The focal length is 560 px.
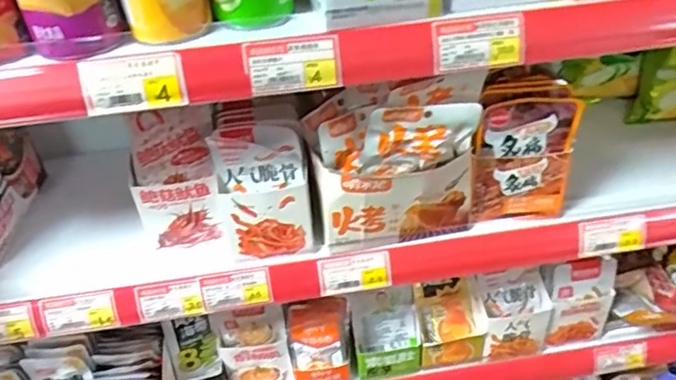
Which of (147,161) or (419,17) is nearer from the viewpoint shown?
(419,17)

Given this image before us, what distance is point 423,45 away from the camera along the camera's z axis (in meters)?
0.448

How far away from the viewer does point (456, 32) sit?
44.7 centimetres

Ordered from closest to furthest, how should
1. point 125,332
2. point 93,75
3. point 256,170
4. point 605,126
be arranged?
point 93,75
point 256,170
point 125,332
point 605,126

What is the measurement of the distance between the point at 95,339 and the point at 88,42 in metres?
0.392

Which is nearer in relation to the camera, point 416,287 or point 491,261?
point 491,261

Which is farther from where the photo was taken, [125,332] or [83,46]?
[125,332]

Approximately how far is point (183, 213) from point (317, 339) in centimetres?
23.9

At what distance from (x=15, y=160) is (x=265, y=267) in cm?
33.0

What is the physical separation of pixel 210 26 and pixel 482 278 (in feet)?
1.586

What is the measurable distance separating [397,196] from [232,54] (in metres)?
0.209

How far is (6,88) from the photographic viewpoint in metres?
0.425

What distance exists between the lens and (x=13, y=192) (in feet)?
2.141

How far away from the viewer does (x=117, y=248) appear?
619mm

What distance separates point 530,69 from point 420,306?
340mm

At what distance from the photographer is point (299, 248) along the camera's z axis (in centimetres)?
59.1

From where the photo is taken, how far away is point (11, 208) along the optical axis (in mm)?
650

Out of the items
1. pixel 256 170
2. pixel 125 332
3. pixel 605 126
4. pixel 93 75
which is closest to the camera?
pixel 93 75

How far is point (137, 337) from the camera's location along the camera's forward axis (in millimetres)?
696

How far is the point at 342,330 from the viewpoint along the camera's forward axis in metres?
0.734

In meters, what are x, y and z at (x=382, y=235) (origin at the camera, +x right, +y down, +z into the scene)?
(0.047, 0.048, 0.589)

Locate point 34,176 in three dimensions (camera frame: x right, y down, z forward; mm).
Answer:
(-383, -17, 708)

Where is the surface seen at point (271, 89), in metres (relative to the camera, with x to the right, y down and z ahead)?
(-0.053, -0.080, 0.446)
